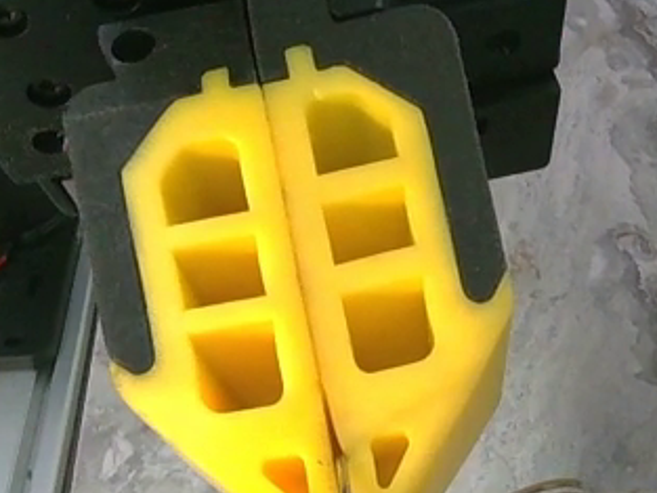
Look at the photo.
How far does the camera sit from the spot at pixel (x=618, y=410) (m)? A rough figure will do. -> 0.36 m
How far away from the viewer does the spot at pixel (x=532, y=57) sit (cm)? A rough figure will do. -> 15 cm
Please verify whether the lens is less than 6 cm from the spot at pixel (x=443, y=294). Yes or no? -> No
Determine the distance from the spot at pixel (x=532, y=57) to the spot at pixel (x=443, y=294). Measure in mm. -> 65 mm
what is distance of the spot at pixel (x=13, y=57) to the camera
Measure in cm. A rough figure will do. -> 12 cm
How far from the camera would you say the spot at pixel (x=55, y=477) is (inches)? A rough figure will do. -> 14 in
